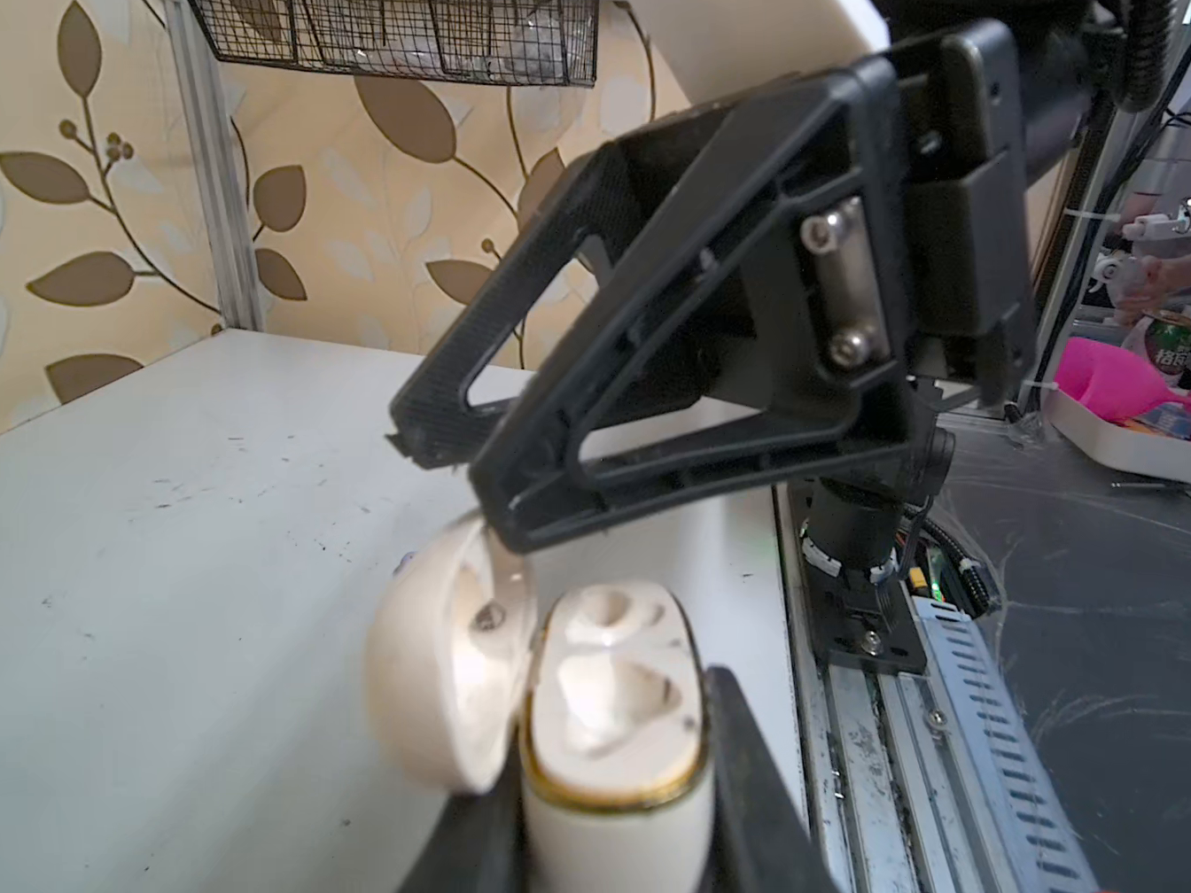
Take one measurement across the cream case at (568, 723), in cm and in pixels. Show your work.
Real size ≈ 4.1 cm
Edge pixels: (366, 644), (713, 781)
Size in pixels = √((713 - 366)² + (781 - 644)²) = 373 px
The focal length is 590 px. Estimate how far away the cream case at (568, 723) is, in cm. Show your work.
Distance from the camera = focal length · real size / size in pixels = 590 · 4.1 / 373 = 6.5 cm
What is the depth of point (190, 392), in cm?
63.4
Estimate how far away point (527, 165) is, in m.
0.720
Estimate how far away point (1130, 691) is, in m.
0.370
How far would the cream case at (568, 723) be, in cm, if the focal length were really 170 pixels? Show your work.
Distance from the camera = focal length · real size / size in pixels = 170 · 4.1 / 373 = 1.9 cm
